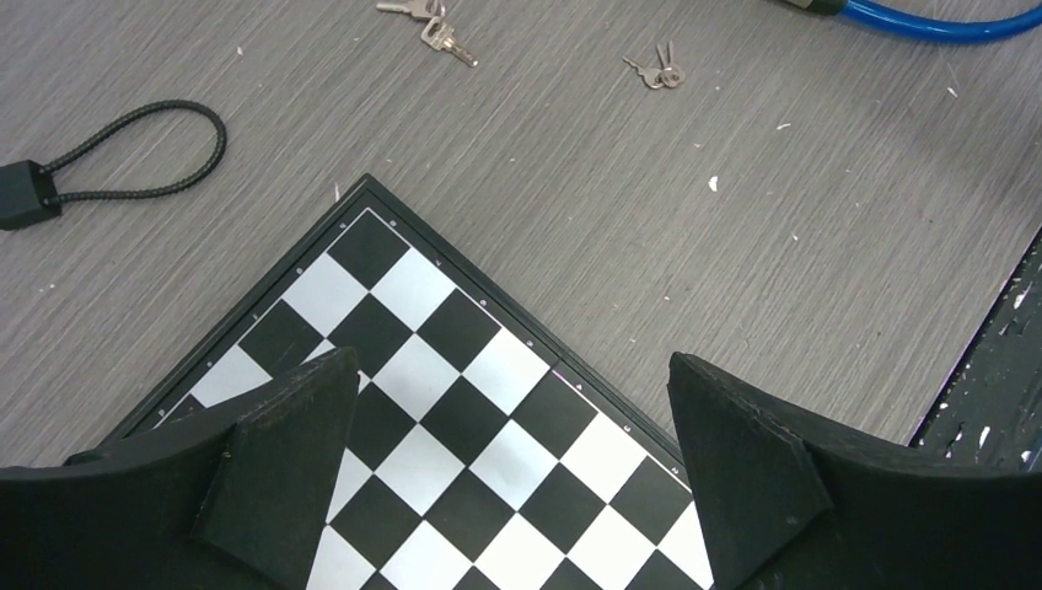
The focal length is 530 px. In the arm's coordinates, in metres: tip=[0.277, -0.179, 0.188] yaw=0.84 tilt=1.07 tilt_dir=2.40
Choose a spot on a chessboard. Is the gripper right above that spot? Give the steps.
Chessboard: at (418, 369)
Going straight down, the gripper lands at: (509, 382)
Offset right in the picture ≈ -0.051 m
Offset up in the picture ≈ 0.008 m
Picture right, in the arm's axes = (cos(yaw), sin(yaw)) = (cos(0.84), sin(0.84)) = (0.667, 0.745)
Picture up, in the arm's axes = (-sin(yaw), cos(yaw)) = (-0.745, 0.667)
Move = offset right × picture right + offset up × picture up = -0.051 × (0.667, 0.745) + 0.008 × (-0.745, 0.667) = (-0.040, -0.033) m
Goal = tip + move = (0.277, -0.179) + (-0.040, -0.033) = (0.237, -0.212) m
Distance to move = √((-0.040)² + (-0.033)²) = 0.052 m
Lined up (within 0.02 m)? 0.052 ≥ 0.02, so no
